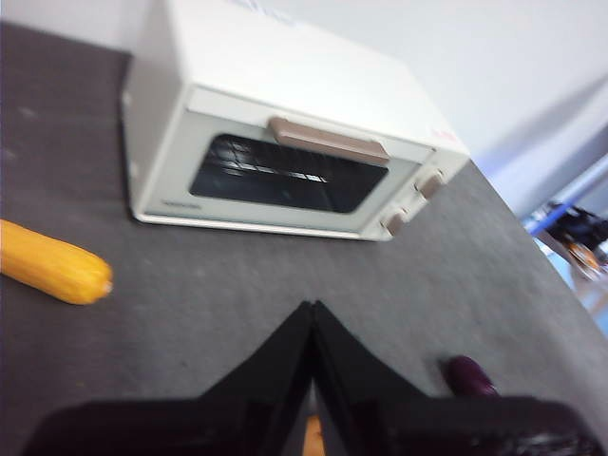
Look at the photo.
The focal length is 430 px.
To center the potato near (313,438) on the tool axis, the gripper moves 0.1 cm right and 23.9 cm down.
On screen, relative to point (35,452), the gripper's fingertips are higher.
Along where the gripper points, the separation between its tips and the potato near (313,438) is 19.1 cm.
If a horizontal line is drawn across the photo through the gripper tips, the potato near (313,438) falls below it.
